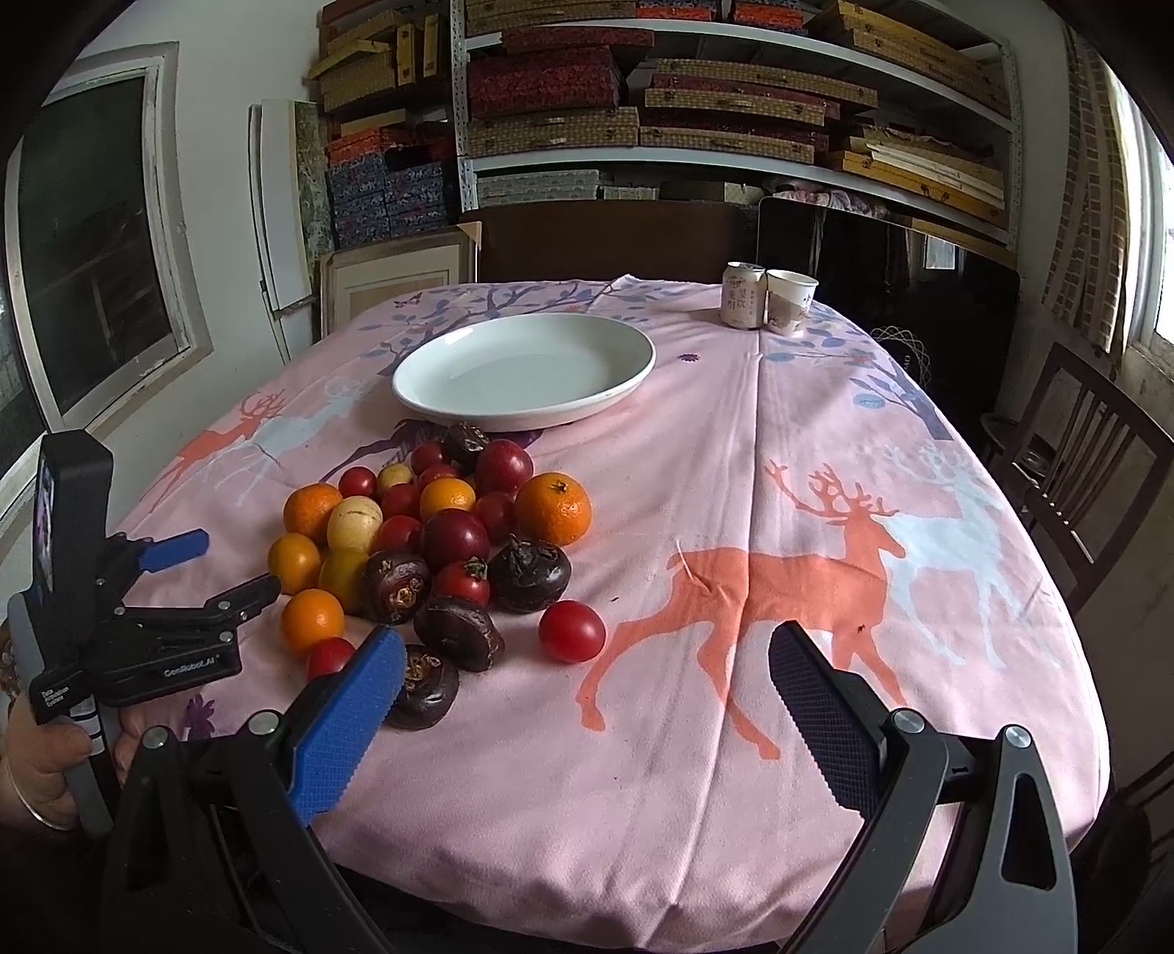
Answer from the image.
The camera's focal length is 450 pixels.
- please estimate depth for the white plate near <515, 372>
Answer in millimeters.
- Roughly 458 mm.
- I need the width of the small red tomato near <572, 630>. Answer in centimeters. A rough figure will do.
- Roughly 3 cm.
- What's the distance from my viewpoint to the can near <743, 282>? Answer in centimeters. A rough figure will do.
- Roughly 54 cm.
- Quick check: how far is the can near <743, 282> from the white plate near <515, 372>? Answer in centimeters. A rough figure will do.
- Roughly 34 cm.
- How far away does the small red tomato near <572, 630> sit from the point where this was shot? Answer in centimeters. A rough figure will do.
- Roughly 20 cm.
